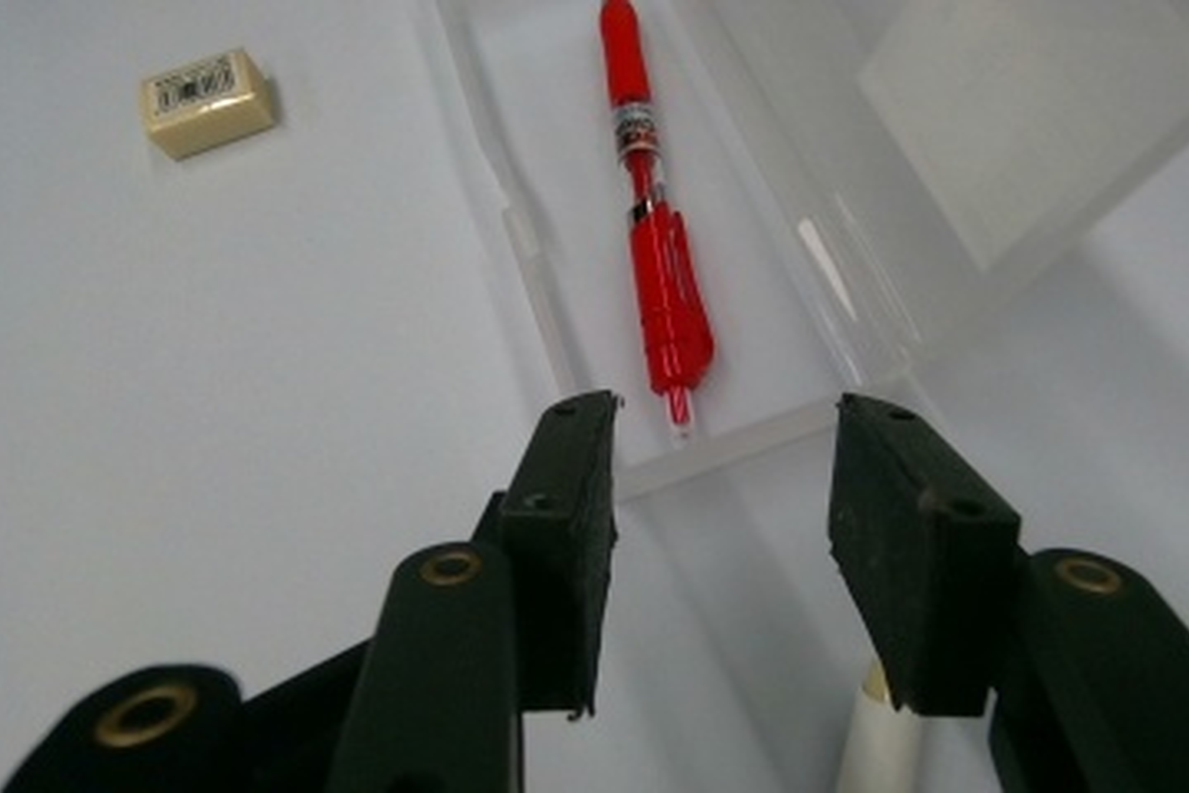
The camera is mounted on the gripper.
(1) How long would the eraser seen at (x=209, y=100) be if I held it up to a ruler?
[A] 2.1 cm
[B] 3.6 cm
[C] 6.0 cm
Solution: B
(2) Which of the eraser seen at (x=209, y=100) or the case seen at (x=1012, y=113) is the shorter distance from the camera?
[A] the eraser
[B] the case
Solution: B
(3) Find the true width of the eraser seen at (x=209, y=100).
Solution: 2.4 cm
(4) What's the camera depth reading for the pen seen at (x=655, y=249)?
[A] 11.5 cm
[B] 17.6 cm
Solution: B
